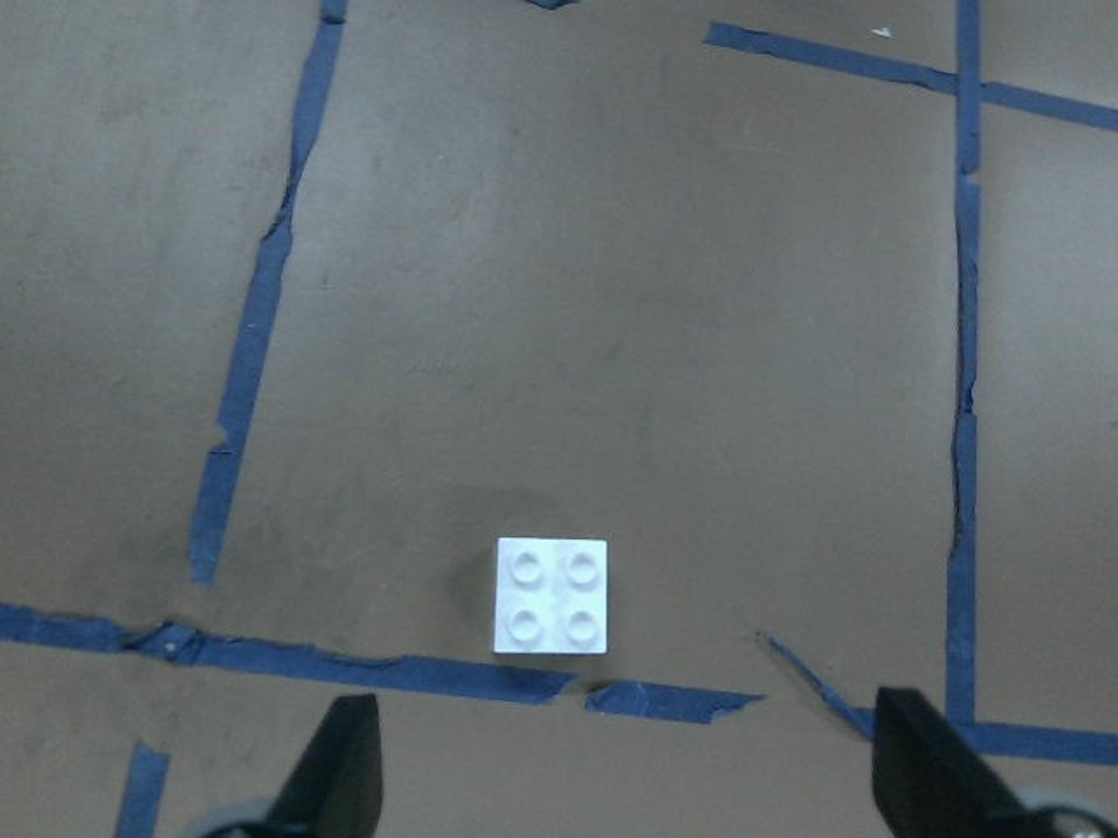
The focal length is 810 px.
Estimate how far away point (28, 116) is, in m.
0.264
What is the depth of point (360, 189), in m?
0.273
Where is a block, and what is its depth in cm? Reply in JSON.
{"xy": [552, 580], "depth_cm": 23.1}
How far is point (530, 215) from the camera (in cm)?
27.8
